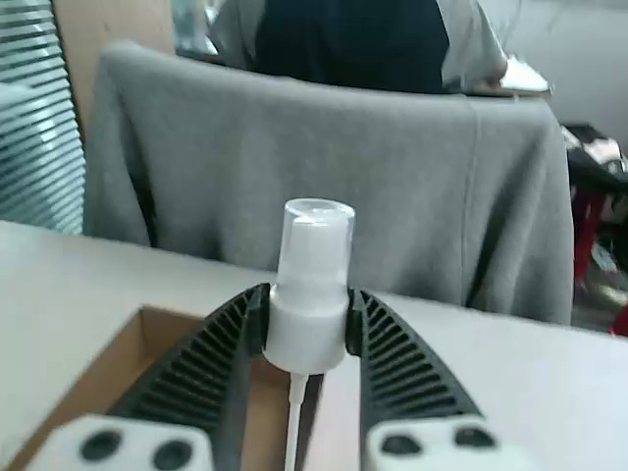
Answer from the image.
Pixel (188, 157) has a depth from the camera of 0.536 meters.
Seen from the camera, pixel (261, 18) lies at a depth of 0.714 meters.
The z-distance from the camera to pixel (124, 98) is 0.517 meters.
Depth-wise, of pixel (361, 220) and pixel (293, 284), the nearer is pixel (293, 284).
In this image, the depth of pixel (189, 218) is roughly 0.580 meters.
The range from the camera to pixel (543, 274) is 0.565 meters.
